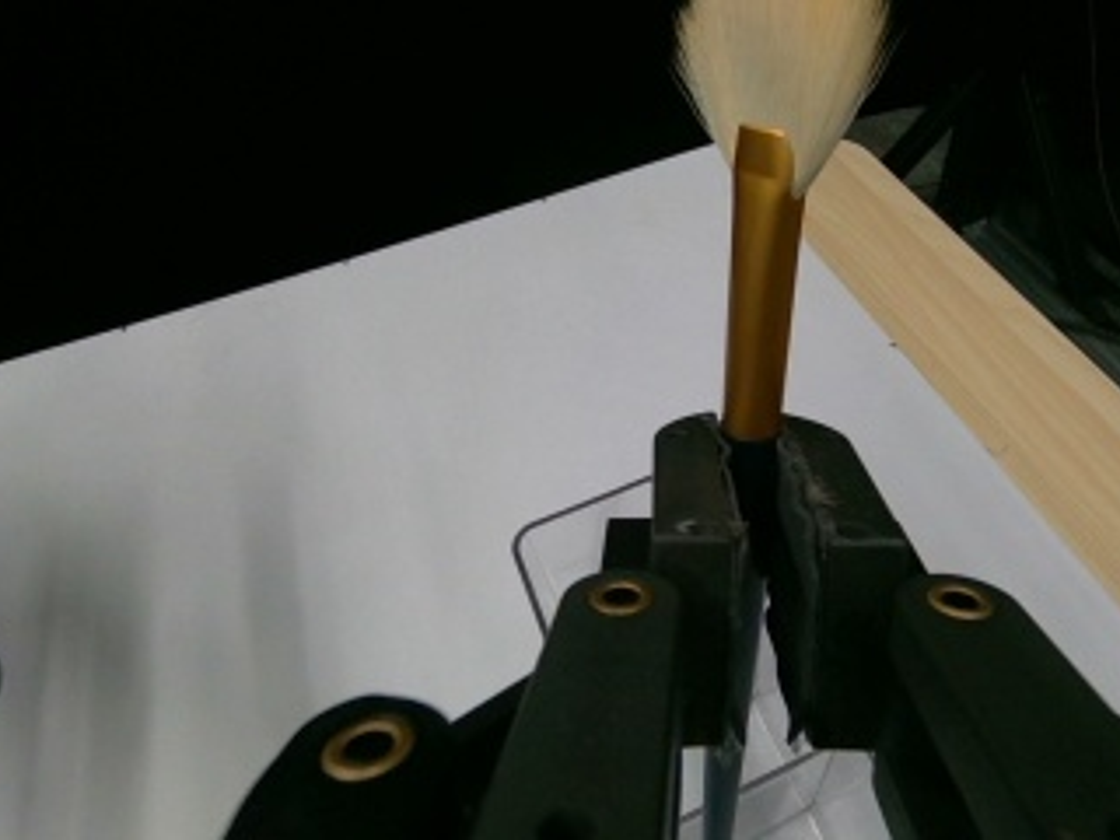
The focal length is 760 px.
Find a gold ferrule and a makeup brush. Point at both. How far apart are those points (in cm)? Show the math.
Gold ferrule: at (768, 211), depth ≈ 8.2 cm
Makeup brush: at (778, 61), depth ≈ 7.7 cm
Offset across the image ≈ 1.4 cm
Depth offset = 8.2 - 7.7 = 0.5 cm
Straight-line distance = √(offset across the image² + depth offset²) = √(1.4² + 0.5²) = 1.5 cm
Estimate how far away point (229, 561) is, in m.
0.331
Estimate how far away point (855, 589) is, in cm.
7.3
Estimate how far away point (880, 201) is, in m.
0.487
